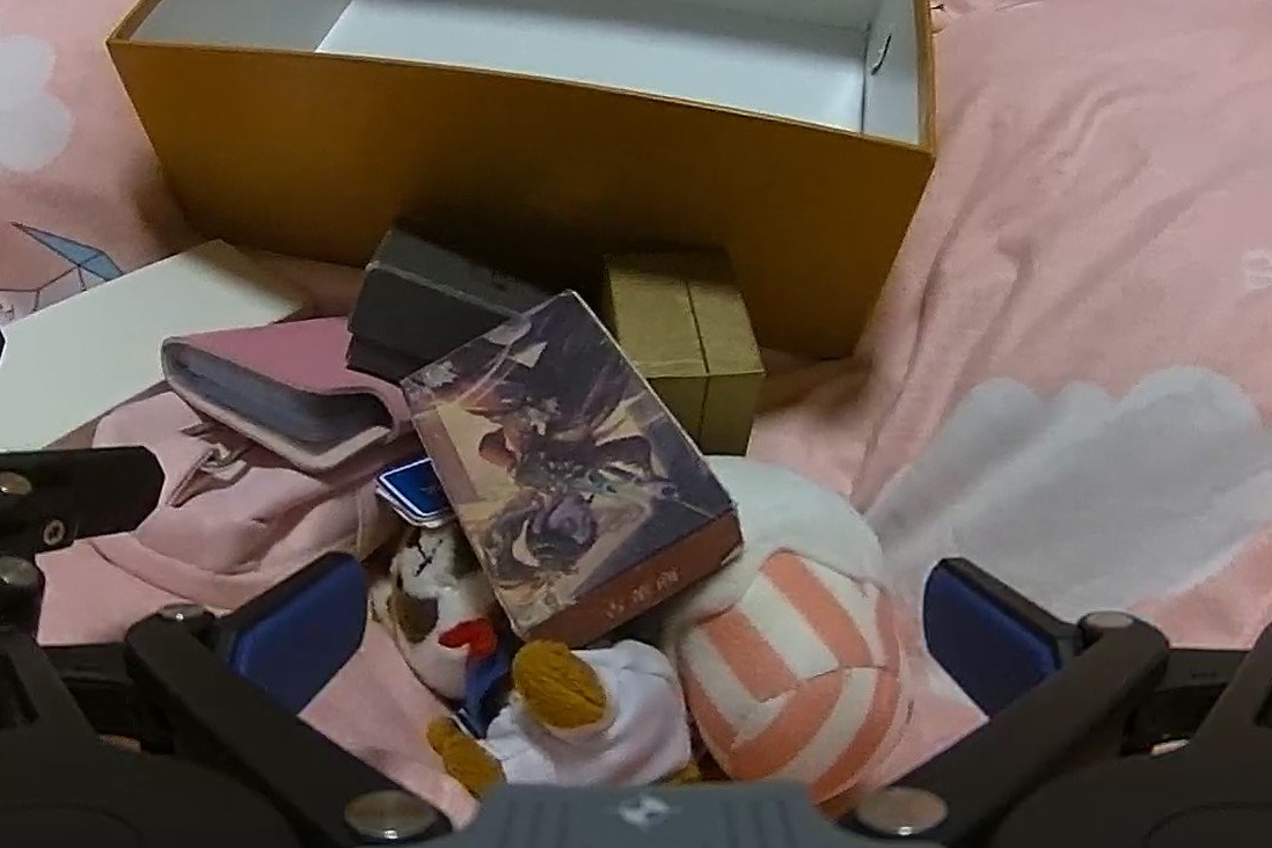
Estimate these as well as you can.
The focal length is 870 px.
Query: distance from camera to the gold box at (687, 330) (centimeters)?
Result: 26.5cm.
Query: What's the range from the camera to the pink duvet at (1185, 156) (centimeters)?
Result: 27.2cm.
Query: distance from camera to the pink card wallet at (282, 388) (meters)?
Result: 0.244m.
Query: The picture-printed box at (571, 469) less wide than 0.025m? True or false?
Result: False.
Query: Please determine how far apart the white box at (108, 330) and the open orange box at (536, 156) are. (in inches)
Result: 6.7in.
